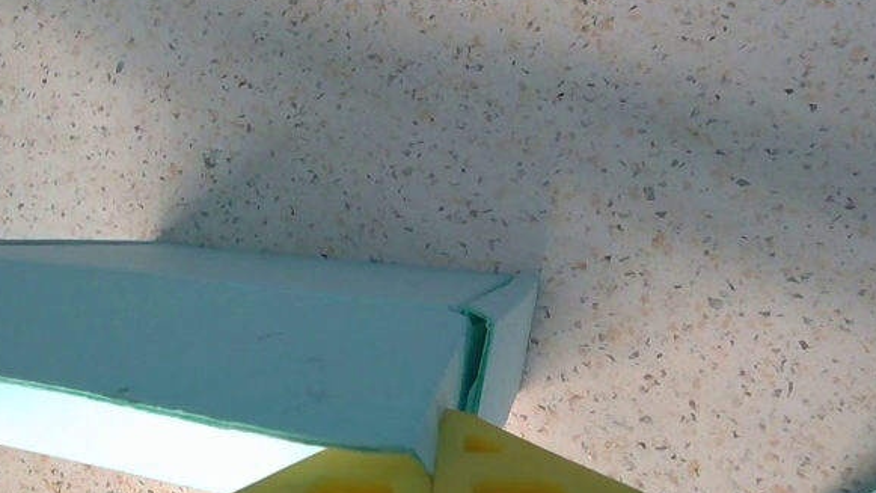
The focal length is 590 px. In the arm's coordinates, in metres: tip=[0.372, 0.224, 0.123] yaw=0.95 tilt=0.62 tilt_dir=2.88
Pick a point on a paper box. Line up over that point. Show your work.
Paper box: at (187, 365)
Where the gripper would land: (504, 373)
Gap right in the picture ≈ -0.034 m
Gap up in the picture ≈ 0.013 m
Picture right, in the arm's axes = (cos(yaw), sin(yaw)) = (cos(0.95), sin(0.95)) = (0.582, 0.813)
Picture up, in the arm's axes = (-sin(yaw), cos(yaw)) = (-0.813, 0.582)
Move = gap right × picture right + gap up × picture up = -0.034 × (0.582, 0.813) + 0.013 × (-0.813, 0.582) = (-0.030, -0.020) m
New position = tip + move = (0.372, 0.224) + (-0.030, -0.020) = (0.342, 0.204) m
Distance to move = √((-0.030)² + (-0.020)²) = 0.036 m
Already lined up (within 0.02 m)? 0.036 ≥ 0.02, so no
